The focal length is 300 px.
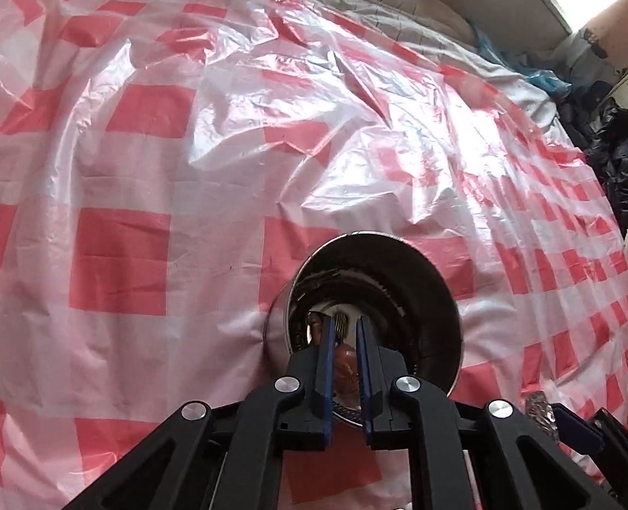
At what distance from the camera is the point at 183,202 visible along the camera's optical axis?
0.156 meters

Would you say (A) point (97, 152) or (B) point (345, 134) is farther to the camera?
(B) point (345, 134)

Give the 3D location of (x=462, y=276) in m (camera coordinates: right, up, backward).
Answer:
(0.116, -0.017, -0.216)

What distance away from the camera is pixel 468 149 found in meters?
0.344

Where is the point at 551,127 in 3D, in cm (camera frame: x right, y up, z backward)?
(73.0, 40.2, -66.0)

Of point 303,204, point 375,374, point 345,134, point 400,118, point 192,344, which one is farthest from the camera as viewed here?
point 400,118

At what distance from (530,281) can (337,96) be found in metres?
0.286

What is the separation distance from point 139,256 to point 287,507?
5.73 inches

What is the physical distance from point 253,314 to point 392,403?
0.314 feet

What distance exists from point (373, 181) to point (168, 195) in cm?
15.3

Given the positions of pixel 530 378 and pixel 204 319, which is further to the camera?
pixel 530 378

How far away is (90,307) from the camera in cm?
11.8

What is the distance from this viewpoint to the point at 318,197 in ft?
0.655

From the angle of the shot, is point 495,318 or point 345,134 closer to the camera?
point 495,318

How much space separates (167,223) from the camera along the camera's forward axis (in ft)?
0.487

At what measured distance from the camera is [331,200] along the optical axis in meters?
0.203

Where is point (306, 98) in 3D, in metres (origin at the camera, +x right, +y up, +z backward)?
(-0.009, 0.144, -0.253)

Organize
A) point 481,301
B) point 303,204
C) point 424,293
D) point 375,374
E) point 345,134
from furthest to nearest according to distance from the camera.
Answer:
point 345,134
point 481,301
point 303,204
point 424,293
point 375,374

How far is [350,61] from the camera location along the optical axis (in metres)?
0.331

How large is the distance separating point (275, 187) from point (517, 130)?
0.606 meters

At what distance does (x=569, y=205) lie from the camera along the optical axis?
18.77 inches

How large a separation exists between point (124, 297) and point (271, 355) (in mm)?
80

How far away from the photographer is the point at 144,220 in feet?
0.469
